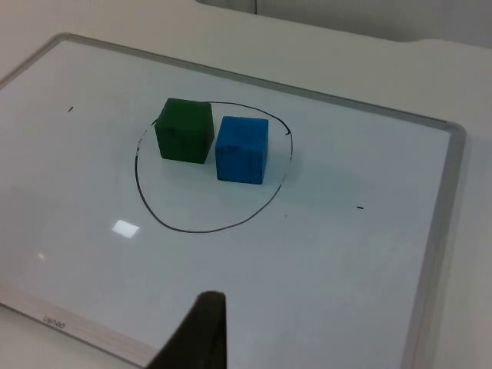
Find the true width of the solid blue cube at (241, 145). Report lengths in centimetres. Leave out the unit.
5.3
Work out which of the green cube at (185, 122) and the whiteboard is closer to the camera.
whiteboard
